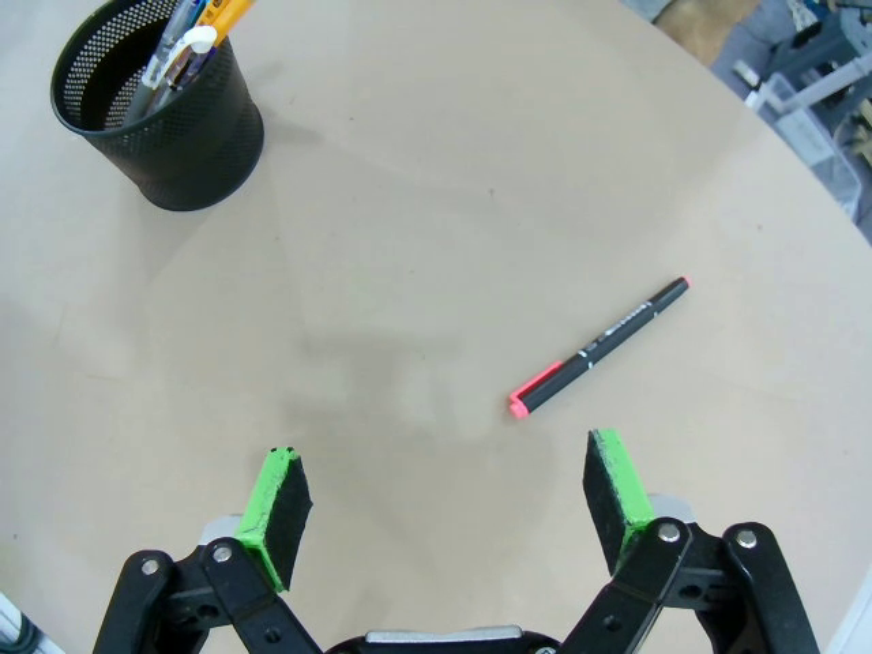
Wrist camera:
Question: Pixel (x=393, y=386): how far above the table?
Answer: 0 mm.

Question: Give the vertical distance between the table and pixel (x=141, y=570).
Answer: 155 mm.

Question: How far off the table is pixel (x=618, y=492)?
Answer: 148 mm.

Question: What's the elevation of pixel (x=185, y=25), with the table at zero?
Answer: 116 mm.

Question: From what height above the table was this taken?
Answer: 246 mm.

